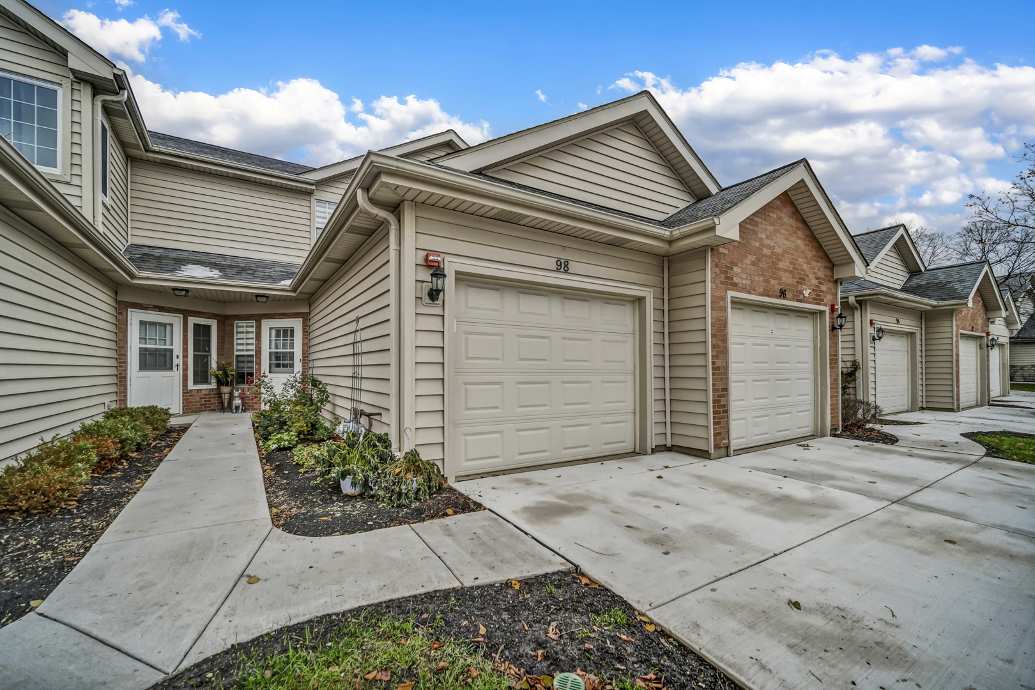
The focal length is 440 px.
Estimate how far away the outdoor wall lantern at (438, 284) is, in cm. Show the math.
Edge pixels: (440, 265), (433, 302)
True size ≈ 36.8 cm
Size in the image = √((440 - 433)² + (302 - 265)²) = 38 px
Distance = focal length · true size / size in the image = 440 · 36.8 / 38 = 426.1 cm
